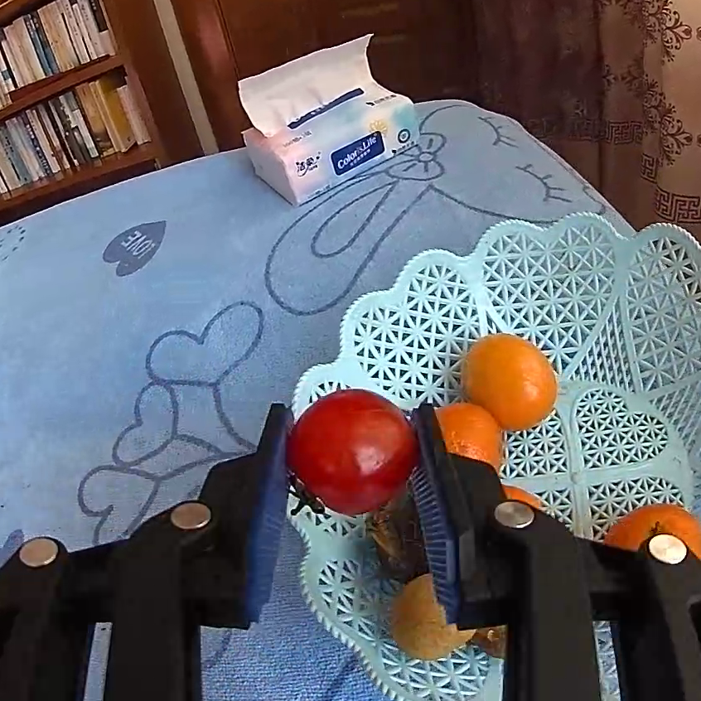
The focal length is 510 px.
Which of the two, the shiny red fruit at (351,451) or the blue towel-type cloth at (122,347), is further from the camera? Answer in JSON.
{"answer": "blue towel-type cloth"}
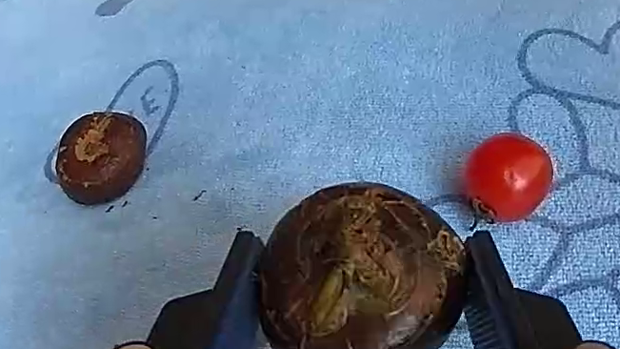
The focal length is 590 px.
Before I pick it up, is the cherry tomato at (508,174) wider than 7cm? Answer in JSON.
{"answer": false}
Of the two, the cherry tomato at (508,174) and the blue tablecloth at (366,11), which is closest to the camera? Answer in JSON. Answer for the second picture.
{"answer": "cherry tomato"}
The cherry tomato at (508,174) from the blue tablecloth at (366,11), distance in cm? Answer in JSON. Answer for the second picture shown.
{"answer_cm": 14.2}
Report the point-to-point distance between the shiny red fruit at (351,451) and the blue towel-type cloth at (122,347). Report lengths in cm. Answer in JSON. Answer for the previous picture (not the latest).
{"answer_cm": 25.3}
